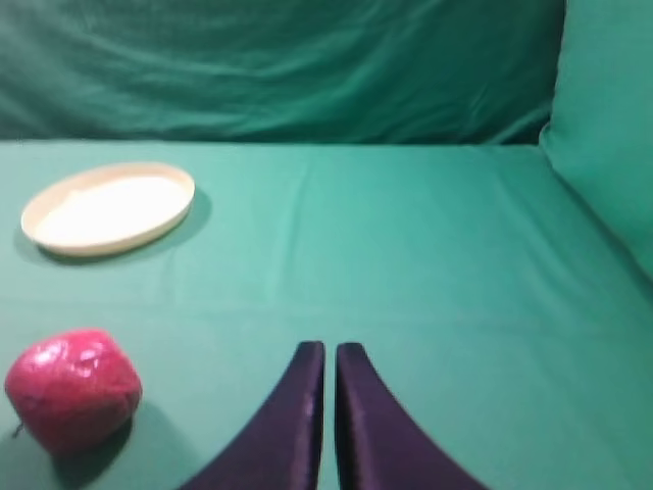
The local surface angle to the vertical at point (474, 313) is 90°.
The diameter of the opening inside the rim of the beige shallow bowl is 0.178 m.
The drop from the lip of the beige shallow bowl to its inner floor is 0.018 m.
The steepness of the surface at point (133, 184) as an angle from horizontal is 4°.
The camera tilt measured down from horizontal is 36°.
